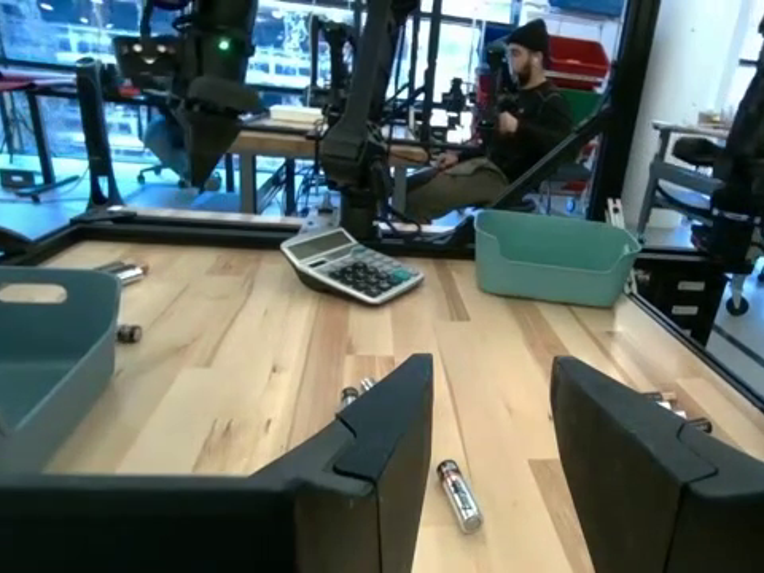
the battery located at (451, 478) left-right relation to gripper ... left
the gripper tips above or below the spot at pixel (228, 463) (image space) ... above
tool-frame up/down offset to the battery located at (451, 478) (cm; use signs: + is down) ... 16.2
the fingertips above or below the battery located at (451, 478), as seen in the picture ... above
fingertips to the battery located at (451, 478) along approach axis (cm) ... 16.6
